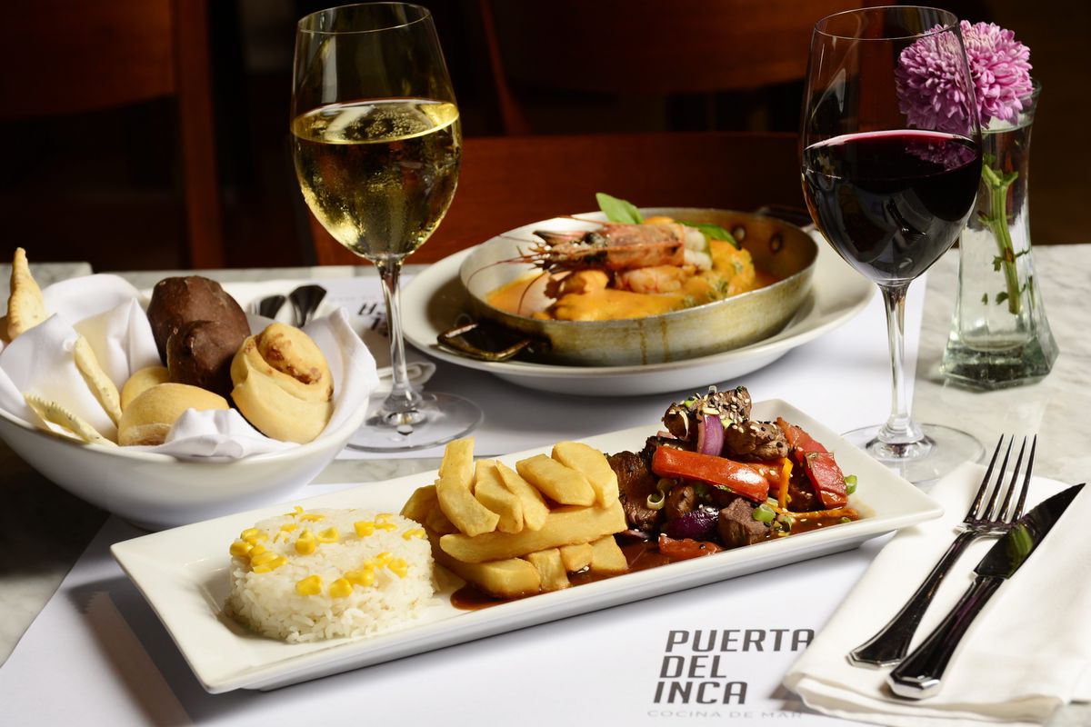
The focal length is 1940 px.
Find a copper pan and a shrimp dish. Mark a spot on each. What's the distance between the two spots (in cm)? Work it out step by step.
Copper pan: pixel (664, 328), depth: about 99.7 cm
Shrimp dish: pixel (628, 273), depth: about 109.6 cm
Offset in the image plane: about 3.6 cm
Depth offset = 109.6 - 99.7 = 9.9 cm
Total distance = sqrt(offset in the image plane^2 + depth offset^2) = sqrt(3.6^2 + 9.9^2) = 10.5 cm
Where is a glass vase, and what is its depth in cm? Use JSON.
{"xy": [999, 273], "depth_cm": 100.9}
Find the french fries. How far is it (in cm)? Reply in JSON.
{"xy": [522, 518], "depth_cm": 80.7}
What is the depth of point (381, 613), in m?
0.791
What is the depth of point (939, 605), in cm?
80.0
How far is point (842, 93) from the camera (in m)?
0.889
